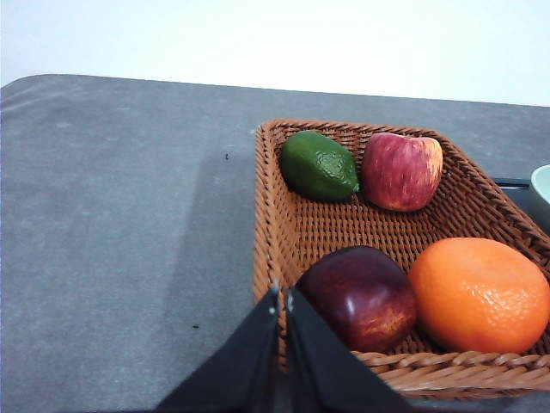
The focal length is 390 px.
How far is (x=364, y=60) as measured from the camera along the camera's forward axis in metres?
0.695

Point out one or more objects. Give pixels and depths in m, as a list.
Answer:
- orange (481, 295): 0.206 m
- red apple (401, 170): 0.330 m
- dark plum-coloured fruit (363, 295): 0.198 m

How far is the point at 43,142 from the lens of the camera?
0.454 metres

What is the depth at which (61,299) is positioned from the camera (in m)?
0.265

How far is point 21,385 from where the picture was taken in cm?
21.3

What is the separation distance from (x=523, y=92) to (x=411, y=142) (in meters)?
0.560

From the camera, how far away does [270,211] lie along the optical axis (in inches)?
10.09

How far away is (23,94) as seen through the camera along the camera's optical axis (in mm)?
579

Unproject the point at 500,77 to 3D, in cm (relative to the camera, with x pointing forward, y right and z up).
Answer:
(72.4, 39.5, 23.7)

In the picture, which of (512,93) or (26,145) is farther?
(512,93)

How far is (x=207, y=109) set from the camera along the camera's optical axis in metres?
0.593

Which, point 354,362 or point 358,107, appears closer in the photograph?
point 354,362

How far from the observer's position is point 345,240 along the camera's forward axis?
32.7 centimetres

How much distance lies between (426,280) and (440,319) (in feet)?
0.072

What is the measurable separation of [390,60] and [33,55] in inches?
24.03

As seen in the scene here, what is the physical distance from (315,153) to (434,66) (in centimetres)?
47.5

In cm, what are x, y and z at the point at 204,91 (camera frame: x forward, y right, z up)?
(66.8, -13.8, 19.5)

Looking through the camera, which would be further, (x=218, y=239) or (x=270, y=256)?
(x=218, y=239)
